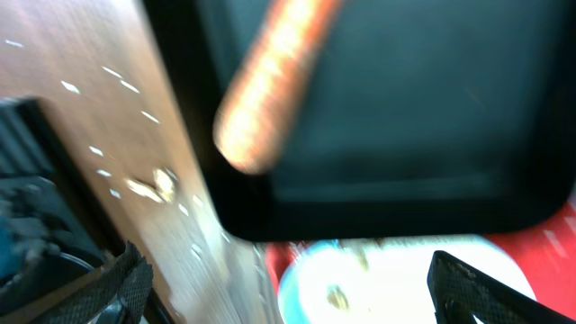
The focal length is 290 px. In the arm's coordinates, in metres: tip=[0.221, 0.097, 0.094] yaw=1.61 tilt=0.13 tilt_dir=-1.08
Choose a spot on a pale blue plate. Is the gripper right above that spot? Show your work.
Pale blue plate: at (387, 288)
Spot straight below the gripper: (308, 134)
Error right in the picture ≈ 0.072 m
Error up in the picture ≈ -0.134 m
Picture right, in the arm's axes = (cos(yaw), sin(yaw)) = (cos(1.61), sin(1.61)) = (-0.039, 0.999)
Picture up, in the arm's axes = (-sin(yaw), cos(yaw)) = (-0.999, -0.039)
Move = error right × picture right + error up × picture up = 0.072 × (-0.039, 0.999) + (-0.134) × (-0.999, -0.039) = (0.131, 0.077) m
Target = tip + move = (0.221, 0.097) + (0.131, 0.077) = (0.352, 0.174) m
Length of the move = √(0.131² + 0.077²) = 0.152 m
Lined up (within 0.02 m)? 0.152 ≥ 0.02, so no
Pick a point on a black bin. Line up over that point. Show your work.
Black bin: at (405, 135)
Spot straight below the gripper: (308, 134)
Error right in the picture ≈ 0.060 m
Error up in the picture ≈ 0.004 m
Picture right, in the arm's axes = (cos(yaw), sin(yaw)) = (cos(1.61), sin(1.61)) = (-0.039, 0.999)
Picture up, in the arm's axes = (-sin(yaw), cos(yaw)) = (-0.999, -0.039)
Move = error right × picture right + error up × picture up = 0.060 × (-0.039, 0.999) + 0.004 × (-0.999, -0.039) = (-0.006, 0.060) m
Target = tip + move = (0.221, 0.097) + (-0.006, 0.060) = (0.215, 0.157) m
Length of the move = √((-0.006)² + 0.060²) = 0.060 m
Already lined up (within 0.02 m)? 0.060 ≥ 0.02, so no
